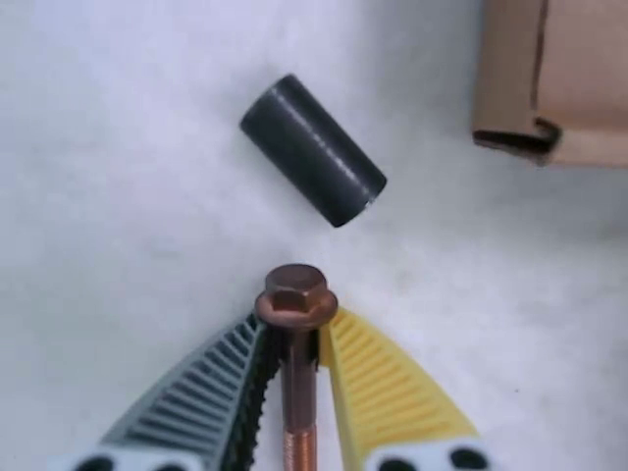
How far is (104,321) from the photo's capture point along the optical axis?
15.0cm

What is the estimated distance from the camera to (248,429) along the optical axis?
3.59 inches

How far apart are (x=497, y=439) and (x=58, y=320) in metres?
0.154

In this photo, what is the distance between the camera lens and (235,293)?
0.474 ft

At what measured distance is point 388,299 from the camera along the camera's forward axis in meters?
0.141

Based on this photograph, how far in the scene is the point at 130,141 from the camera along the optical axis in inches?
5.42

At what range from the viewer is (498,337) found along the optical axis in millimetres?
140

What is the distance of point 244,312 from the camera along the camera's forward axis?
0.146 meters

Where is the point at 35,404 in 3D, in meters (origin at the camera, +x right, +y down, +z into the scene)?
(-0.099, 0.060, 0.158)

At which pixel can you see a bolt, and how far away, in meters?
(295, 307), 0.111 meters

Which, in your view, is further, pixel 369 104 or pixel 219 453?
pixel 369 104

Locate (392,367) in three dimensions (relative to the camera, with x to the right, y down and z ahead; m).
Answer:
(0.018, 0.030, 0.101)

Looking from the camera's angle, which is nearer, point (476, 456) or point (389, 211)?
point (476, 456)

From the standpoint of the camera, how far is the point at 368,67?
12.6cm

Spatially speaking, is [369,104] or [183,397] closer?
[183,397]

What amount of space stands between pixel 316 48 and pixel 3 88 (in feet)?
0.323

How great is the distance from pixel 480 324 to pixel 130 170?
120 mm

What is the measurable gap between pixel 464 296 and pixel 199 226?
86 mm
